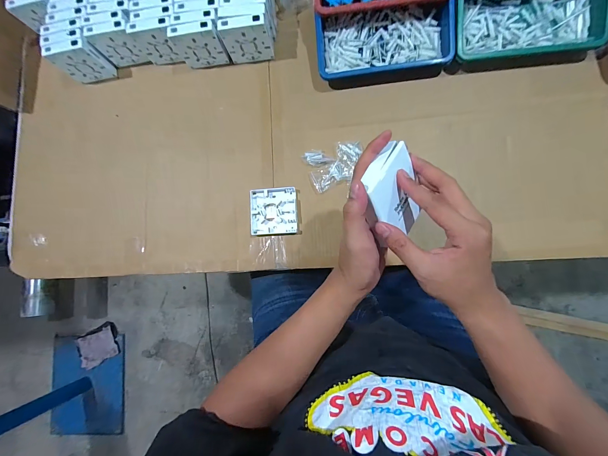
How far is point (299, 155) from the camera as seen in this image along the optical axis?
517 mm

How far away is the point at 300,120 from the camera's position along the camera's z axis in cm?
52.3

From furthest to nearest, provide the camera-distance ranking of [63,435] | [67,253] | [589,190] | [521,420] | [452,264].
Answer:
[63,435], [67,253], [589,190], [521,420], [452,264]

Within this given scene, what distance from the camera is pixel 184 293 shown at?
127.3cm

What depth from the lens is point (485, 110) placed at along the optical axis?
1.593 ft

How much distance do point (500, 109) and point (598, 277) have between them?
1.100 meters

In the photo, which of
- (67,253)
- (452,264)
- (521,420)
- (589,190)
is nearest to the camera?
(452,264)

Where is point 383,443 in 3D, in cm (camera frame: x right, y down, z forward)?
(6.6, 18.0, 22.5)

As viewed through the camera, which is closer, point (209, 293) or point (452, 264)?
point (452, 264)

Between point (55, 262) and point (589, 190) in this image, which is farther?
point (55, 262)

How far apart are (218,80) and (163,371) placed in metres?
1.288

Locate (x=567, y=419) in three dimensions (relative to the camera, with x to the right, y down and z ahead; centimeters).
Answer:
(26.2, 19.0, 27.0)

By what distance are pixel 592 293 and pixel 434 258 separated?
53.82 inches

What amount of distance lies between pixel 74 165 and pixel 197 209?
268 millimetres

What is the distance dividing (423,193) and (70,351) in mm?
1715

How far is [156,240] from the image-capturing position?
0.553m

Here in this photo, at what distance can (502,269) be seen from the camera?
109.0 cm

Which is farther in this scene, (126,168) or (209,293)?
(209,293)

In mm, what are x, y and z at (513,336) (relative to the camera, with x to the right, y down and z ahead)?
(205, 106, 266)

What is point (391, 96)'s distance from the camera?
52.6 centimetres

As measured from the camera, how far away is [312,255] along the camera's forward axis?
49.9 cm

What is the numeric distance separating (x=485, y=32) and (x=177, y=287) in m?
1.364

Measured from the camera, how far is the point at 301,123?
521 millimetres
